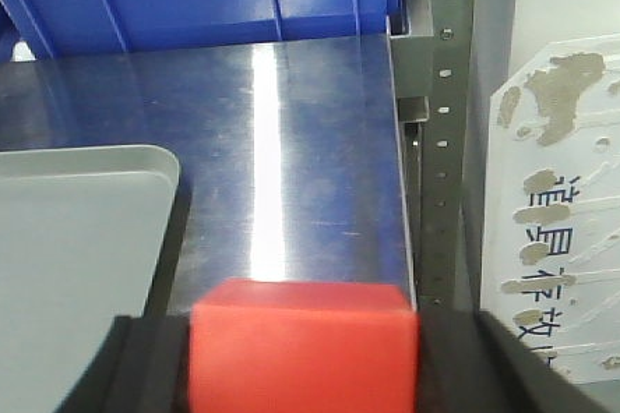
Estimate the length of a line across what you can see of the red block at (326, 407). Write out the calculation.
True size ≈ 3.2 cm
Edges: (188, 404), (413, 410)
Size in pixels = √((413 - 188)² + (410 - 404)²) = 225 px
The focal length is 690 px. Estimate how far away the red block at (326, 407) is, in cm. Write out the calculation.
Depth = focal length · true size / size in pixels = 690 · 3.2 / 225 = 9.8 cm
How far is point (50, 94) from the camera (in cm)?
55.9
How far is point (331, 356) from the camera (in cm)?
9.9
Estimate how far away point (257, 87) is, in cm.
53.2
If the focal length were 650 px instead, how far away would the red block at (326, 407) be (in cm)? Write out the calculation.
Depth = focal length · true size / size in pixels = 650 · 3.2 / 225 = 9.2 cm
